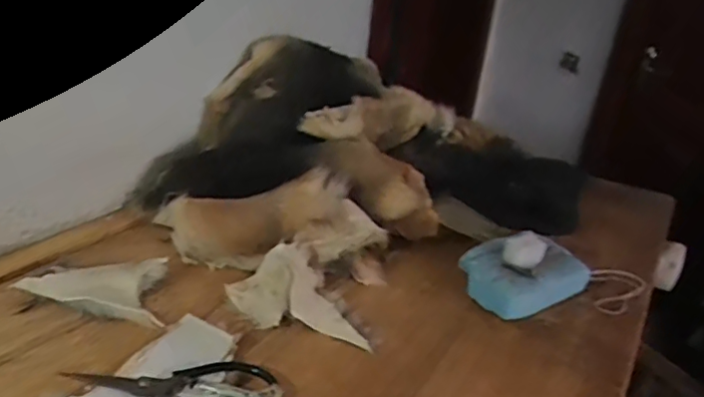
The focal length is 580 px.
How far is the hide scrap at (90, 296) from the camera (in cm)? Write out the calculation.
Edges: (11, 286), (168, 258)
Real span: about 19.5 cm
Span in the image = sqrt((168 - 11)^2 + (286 - 258)^2) = 159 px
Depth = focal length * real span / span in the image = 580 * 19.5 / 159 = 71.1 cm
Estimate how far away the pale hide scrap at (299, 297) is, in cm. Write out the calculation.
Edges: (294, 243), (365, 349)
Real span: about 16.3 cm
Span in the image = sqrt((365 - 294)^2 + (349 - 243)^2) = 128 px
Depth = focal length * real span / span in the image = 580 * 16.3 / 128 = 73.9 cm
